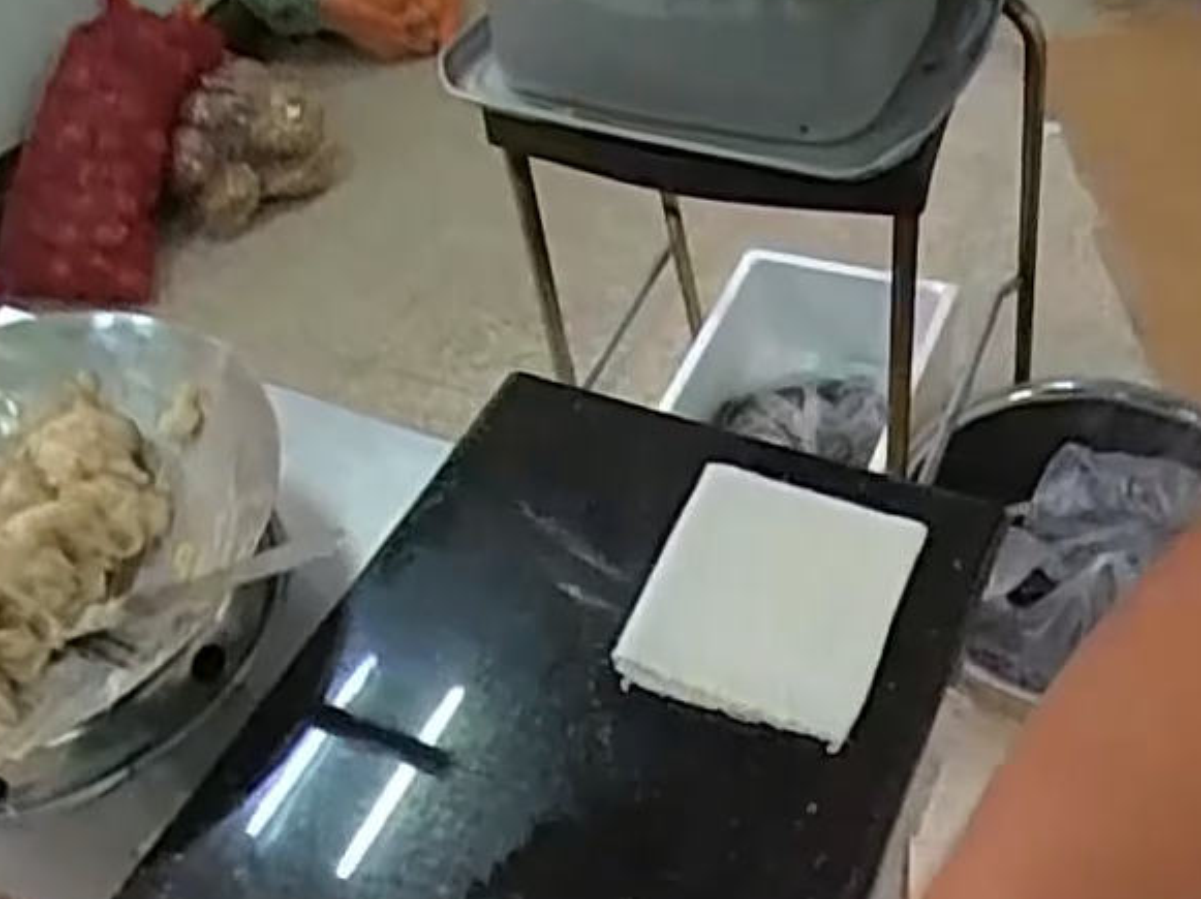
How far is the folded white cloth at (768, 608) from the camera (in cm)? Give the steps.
Opposite edges: (652, 566), (886, 645)
Real span ~ 12.4 cm
Apparent span = sqrt((886 - 652)**2 + (645 - 566)**2) = 247 px
Focal length ~ 1330 px
Depth = focal length * real span / apparent span = 1330 * 12.4 / 247 = 66.8 cm
